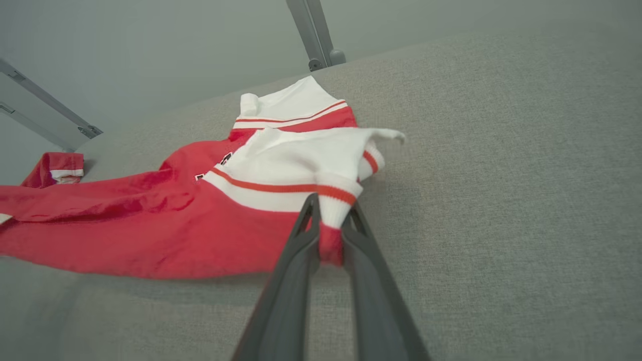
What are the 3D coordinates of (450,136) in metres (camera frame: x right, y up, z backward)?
(0.136, 0.045, -0.256)

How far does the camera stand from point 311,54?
25.34 inches

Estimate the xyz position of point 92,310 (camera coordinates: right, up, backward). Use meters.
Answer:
(-0.262, -0.152, -0.272)

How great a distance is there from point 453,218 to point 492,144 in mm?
91

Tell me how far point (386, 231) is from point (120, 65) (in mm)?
873

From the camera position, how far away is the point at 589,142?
21.4cm

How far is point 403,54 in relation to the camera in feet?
1.153

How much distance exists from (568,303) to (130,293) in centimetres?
39.7

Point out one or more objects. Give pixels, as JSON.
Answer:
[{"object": "garment", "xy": [300, 166]}]

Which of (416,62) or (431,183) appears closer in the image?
(431,183)

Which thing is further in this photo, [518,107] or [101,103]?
[101,103]

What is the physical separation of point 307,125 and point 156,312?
258 millimetres

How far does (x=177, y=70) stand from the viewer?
69.6 cm

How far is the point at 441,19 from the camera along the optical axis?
0.536 meters

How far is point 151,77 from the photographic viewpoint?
2.359 feet

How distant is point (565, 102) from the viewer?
0.795ft

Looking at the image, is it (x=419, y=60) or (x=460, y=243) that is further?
(x=419, y=60)

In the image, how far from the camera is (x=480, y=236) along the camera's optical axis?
0.198m
